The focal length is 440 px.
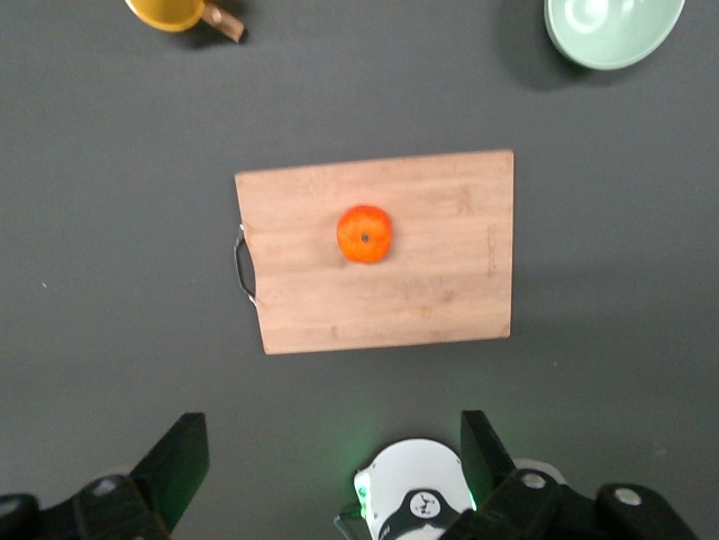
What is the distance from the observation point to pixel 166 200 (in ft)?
1.766

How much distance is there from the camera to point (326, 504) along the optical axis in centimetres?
67.7

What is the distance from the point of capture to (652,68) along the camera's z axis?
1.610ft

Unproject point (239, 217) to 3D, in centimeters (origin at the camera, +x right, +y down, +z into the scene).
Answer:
(-15.4, -7.1, 54.4)

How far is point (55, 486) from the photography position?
669mm

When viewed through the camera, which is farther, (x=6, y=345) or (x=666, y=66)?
(x=6, y=345)

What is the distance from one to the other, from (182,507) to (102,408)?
60.9cm

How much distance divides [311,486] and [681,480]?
566mm

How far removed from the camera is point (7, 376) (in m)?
0.611

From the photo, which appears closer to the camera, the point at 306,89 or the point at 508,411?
the point at 306,89

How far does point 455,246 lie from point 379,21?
27.1 centimetres

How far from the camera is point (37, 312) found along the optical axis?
1.910 feet

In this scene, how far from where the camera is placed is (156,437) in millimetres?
642

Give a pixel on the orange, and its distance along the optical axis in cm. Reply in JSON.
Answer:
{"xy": [365, 235], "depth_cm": 48.1}

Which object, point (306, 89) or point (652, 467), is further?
point (652, 467)

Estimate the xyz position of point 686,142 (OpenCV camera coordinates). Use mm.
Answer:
(387, -158, 515)

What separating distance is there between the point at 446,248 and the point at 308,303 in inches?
7.46

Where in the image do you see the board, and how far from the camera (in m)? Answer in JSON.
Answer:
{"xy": [449, 305], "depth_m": 0.564}

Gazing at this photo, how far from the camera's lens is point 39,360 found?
604 mm
